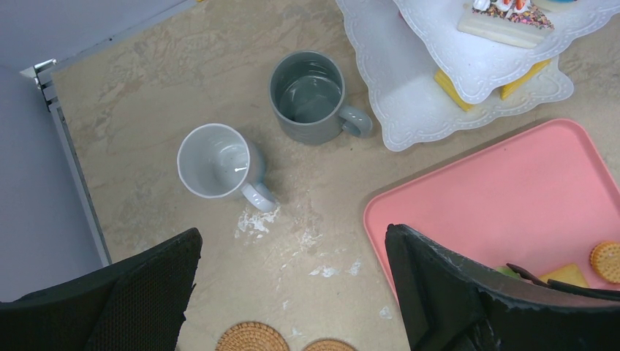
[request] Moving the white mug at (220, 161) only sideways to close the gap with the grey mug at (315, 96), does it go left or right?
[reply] right
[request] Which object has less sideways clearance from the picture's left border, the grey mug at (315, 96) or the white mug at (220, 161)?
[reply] the white mug
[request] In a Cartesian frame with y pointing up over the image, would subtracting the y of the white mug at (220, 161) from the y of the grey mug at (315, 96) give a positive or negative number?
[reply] positive
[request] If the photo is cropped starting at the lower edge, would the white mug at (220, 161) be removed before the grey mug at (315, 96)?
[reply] yes
